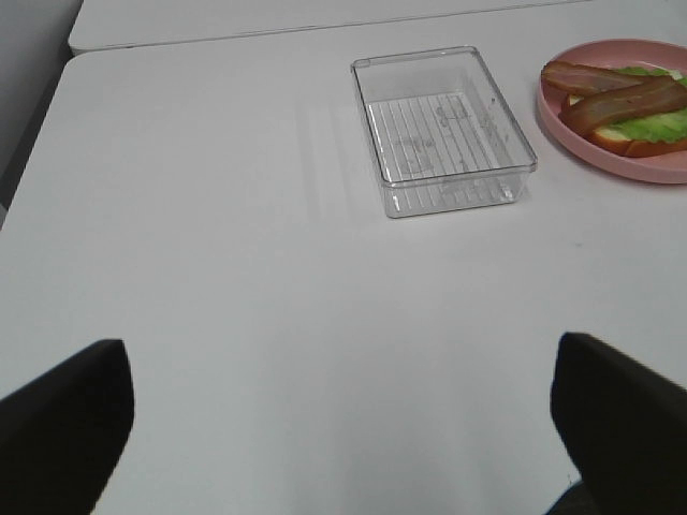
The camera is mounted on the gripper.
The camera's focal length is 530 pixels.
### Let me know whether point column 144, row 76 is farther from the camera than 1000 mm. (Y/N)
N.

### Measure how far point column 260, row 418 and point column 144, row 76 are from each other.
Roughly 45.1 cm.

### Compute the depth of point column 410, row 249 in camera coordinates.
Roughly 45.2 cm.

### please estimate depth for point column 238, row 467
Roughly 34.2 cm.

